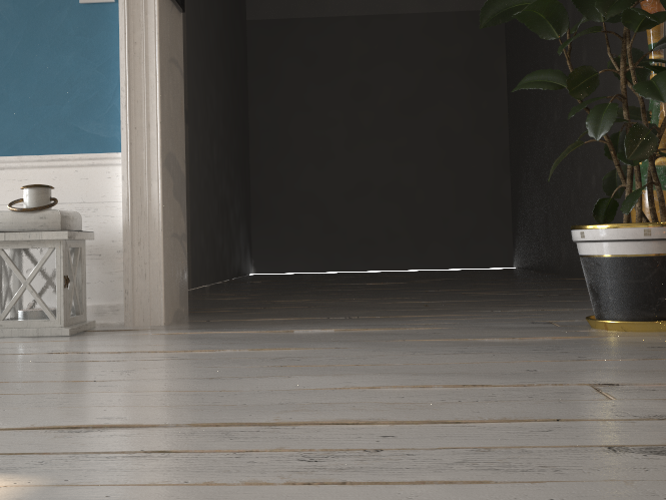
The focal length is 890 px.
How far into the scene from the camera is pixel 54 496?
0.92 meters

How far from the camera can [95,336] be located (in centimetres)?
269

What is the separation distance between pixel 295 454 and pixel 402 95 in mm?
8147

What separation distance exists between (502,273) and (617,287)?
5077 millimetres

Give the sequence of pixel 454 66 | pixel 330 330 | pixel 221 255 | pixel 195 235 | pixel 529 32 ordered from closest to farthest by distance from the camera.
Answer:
1. pixel 330 330
2. pixel 195 235
3. pixel 221 255
4. pixel 529 32
5. pixel 454 66

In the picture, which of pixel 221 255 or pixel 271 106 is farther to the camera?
pixel 271 106

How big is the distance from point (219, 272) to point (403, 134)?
292 cm

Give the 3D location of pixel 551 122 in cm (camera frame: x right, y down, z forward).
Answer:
(171, -100, 697)

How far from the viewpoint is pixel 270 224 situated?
356 inches

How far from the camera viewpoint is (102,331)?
2874 mm

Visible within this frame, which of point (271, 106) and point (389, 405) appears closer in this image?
point (389, 405)

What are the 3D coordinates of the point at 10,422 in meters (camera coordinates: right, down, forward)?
(-0.48, 0.26, 1.33)

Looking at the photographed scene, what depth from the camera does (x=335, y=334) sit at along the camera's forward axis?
259 cm

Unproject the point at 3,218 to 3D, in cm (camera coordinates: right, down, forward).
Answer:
(-103, -10, 273)

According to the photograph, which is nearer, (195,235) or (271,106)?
(195,235)

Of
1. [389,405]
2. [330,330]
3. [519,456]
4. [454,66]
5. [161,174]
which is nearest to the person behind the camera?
[519,456]

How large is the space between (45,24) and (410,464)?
2.52 meters

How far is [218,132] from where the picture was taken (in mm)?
7066

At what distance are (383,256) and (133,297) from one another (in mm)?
6128

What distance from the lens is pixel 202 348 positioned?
228 cm

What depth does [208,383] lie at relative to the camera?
5.51ft

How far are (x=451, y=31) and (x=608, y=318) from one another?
691 cm

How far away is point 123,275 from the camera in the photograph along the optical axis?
9.80 ft
